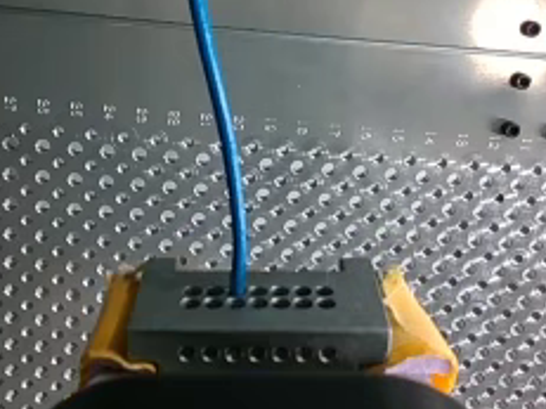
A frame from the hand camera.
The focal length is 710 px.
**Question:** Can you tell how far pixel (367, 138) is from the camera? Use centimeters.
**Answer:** roughly 44.5 cm

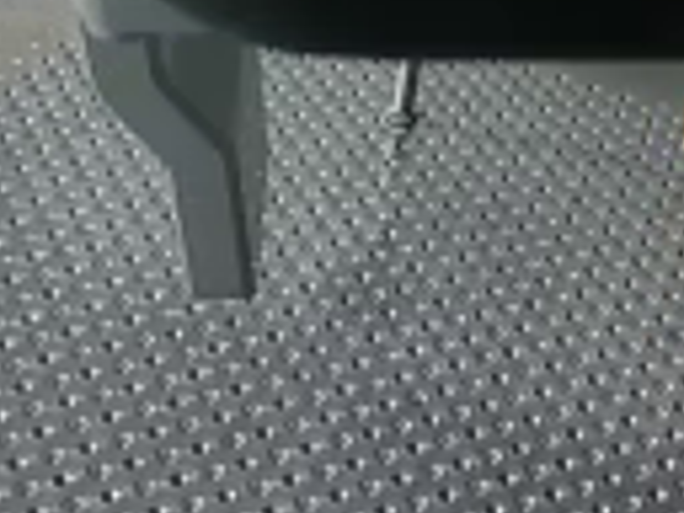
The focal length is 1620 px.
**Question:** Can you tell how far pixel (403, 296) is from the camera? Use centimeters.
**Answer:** roughly 76.3 cm

